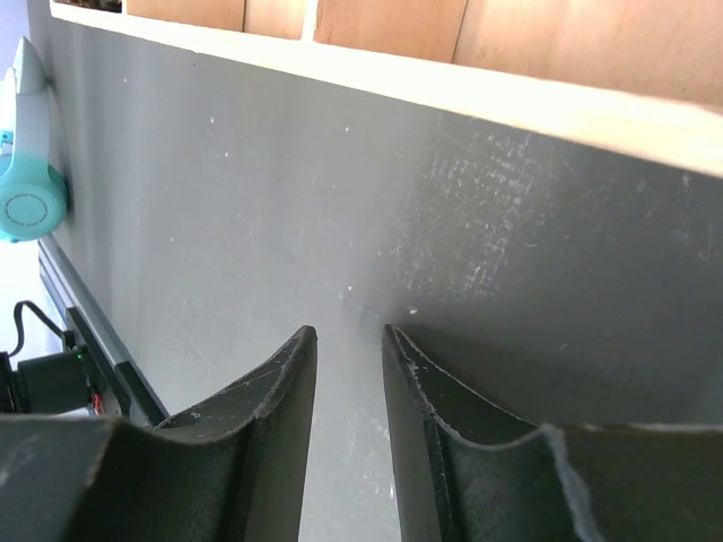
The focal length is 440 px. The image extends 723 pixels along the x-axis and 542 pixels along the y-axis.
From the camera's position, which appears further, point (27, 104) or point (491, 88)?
point (27, 104)

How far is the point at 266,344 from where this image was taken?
21.5cm

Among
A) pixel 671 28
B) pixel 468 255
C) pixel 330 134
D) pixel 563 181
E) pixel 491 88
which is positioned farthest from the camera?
pixel 330 134

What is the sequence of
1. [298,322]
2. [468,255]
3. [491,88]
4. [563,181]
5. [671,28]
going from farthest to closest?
[298,322] → [468,255] → [563,181] → [671,28] → [491,88]

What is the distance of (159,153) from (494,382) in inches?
9.70

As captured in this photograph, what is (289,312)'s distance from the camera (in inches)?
7.70

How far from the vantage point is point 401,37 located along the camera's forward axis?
0.333 ft

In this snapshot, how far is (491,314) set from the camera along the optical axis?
12.3cm

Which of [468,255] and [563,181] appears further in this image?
[468,255]

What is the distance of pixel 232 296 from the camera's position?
0.234 metres

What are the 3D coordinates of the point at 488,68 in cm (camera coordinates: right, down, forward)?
(3.2, -5.1, 10.9)

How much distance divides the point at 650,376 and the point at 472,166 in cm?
6.6

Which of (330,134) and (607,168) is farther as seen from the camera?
(330,134)

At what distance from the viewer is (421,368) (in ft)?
0.343

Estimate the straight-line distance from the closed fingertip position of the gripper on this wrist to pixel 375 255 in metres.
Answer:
0.028

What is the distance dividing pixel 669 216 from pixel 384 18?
7.3 cm

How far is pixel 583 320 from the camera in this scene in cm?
10.5

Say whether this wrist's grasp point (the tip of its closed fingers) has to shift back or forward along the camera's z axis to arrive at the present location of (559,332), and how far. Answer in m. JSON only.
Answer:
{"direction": "back", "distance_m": 0.039}

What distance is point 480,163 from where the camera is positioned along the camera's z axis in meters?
0.119

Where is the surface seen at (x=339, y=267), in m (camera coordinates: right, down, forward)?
(-0.008, -0.003, 0.167)

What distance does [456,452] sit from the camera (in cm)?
5.1

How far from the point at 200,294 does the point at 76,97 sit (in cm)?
27.3

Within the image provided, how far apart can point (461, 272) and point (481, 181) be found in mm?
26

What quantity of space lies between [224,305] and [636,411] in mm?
198

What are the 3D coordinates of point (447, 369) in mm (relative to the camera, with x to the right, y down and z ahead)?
(27, 29, 137)

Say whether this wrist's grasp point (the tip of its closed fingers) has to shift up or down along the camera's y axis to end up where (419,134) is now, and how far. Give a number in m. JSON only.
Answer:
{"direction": "up", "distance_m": 0.062}

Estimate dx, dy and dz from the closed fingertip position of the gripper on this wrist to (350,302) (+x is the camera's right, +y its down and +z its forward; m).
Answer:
(0.000, -0.010, 0.016)
